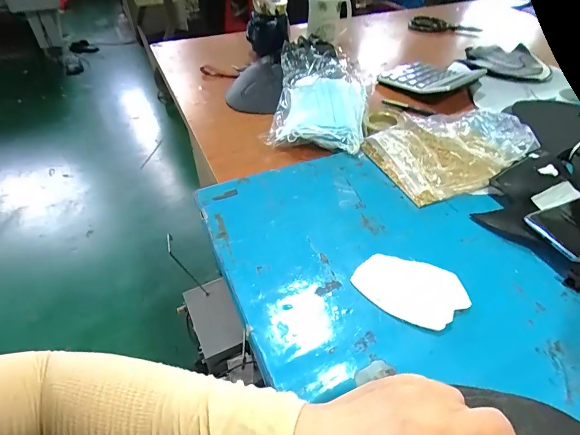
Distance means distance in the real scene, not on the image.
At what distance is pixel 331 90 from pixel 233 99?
9.00 inches

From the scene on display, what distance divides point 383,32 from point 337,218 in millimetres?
891

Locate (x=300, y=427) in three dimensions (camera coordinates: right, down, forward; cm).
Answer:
(0.6, 12.4, 21.8)

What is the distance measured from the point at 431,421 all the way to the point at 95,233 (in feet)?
5.374

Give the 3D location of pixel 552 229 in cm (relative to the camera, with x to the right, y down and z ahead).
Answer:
(30.5, 1.4, 42.4)

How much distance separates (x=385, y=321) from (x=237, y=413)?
0.575ft

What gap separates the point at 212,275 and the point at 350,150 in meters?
0.954

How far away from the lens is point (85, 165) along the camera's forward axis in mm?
2039

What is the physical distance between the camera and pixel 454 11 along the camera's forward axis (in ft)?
4.197

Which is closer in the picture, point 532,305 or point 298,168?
point 532,305

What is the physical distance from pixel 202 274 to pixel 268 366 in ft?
3.595

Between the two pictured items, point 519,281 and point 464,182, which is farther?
point 464,182

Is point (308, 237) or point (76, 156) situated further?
point (76, 156)

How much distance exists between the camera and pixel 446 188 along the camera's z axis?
49.5cm

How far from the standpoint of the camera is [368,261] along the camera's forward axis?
396 millimetres

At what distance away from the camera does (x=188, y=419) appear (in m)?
0.224

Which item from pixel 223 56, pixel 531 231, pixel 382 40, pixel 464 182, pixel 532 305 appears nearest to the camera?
pixel 532 305

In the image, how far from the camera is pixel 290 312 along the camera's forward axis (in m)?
0.360

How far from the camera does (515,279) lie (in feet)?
1.275

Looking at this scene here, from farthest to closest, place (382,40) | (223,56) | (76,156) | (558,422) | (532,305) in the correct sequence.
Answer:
(76,156) → (382,40) → (223,56) → (532,305) → (558,422)

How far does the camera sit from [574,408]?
0.294 metres

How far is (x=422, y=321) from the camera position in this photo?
1.134ft

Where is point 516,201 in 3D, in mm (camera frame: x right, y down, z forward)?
(282, -20, 456)
